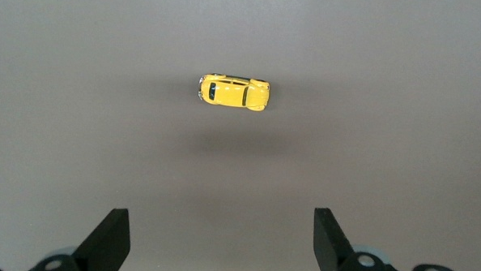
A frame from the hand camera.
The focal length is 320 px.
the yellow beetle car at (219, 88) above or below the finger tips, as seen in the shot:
Above
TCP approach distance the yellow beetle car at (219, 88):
30.5 centimetres
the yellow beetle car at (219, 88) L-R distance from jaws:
Left: 2.4 centimetres
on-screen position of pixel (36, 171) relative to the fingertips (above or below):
Above
